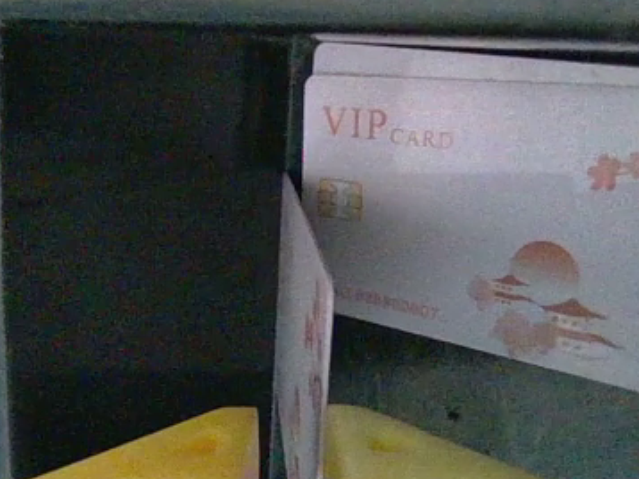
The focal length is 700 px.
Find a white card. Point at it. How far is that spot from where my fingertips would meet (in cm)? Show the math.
Where the fingertips would meet: at (293, 442), depth: about 9.4 cm
White card: at (547, 226), depth: about 13.0 cm
Forward = object depth - fingertip depth = 13.0 - 9.4 = 3.6 cm
Right of the fingertips: about 4.8 cm
Down from the fingertips: about -2.7 cm
Total distance = sqrt(forward^2 + right^2 + down^2) = sqrt(3.6^2 + 4.8^2 + (-2.7)^2) = 6.6 cm
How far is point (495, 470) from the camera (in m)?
0.073
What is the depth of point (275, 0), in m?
0.078
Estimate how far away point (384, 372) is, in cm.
16.0
